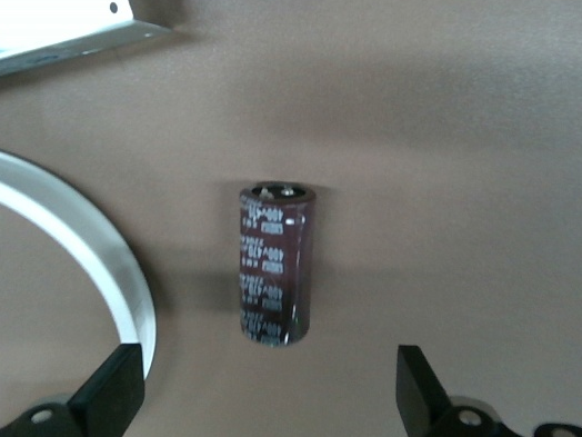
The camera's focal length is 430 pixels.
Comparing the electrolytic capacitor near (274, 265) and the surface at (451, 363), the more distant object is the surface at (451, 363).
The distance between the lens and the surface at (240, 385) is 219 millimeters.
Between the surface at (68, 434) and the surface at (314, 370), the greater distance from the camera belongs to the surface at (314, 370).
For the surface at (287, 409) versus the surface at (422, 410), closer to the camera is the surface at (422, 410).
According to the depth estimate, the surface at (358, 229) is 189 millimeters from the camera.
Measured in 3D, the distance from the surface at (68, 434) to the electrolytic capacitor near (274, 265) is 85 millimeters.
